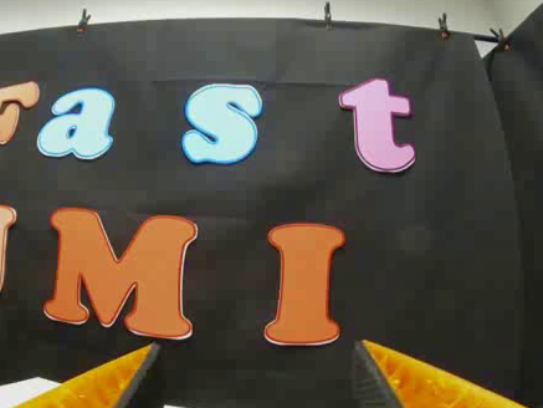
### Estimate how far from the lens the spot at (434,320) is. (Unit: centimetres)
78.8

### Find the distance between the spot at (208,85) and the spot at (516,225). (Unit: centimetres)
85.9

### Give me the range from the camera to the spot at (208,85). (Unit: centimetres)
93.2

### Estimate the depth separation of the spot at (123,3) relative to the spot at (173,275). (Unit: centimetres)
75.6

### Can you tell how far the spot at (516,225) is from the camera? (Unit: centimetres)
83.2

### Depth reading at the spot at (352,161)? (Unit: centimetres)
88.5

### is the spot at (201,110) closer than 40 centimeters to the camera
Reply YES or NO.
NO

